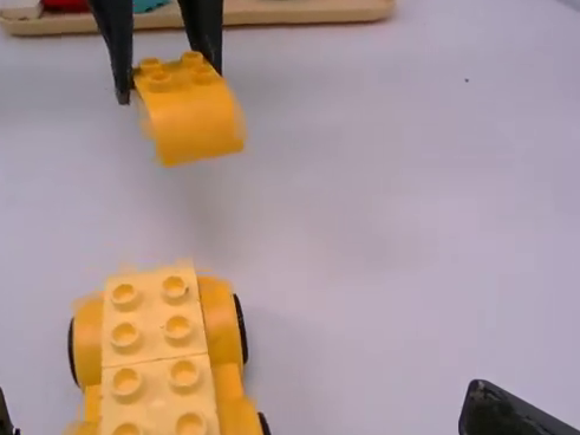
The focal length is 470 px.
How broad is the held block?
(A) 5.9 cm (B) 1.9 cm (C) 3.3 cm
(C)
Of the held block and the car, which one is farther from the camera?
(A) the car (B) the held block
(B)
